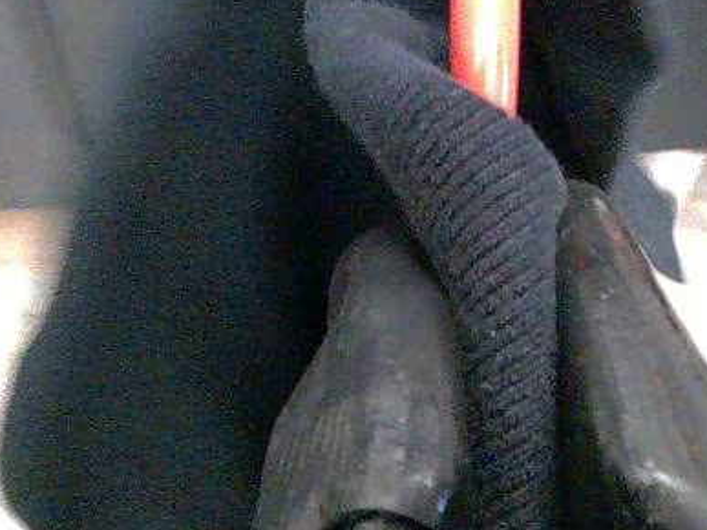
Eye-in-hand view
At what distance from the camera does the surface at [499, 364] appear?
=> approximately 61 millimeters
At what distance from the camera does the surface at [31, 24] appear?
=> approximately 571 millimeters
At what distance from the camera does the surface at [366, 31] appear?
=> approximately 83 millimeters
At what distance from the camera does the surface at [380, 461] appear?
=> approximately 54 millimeters
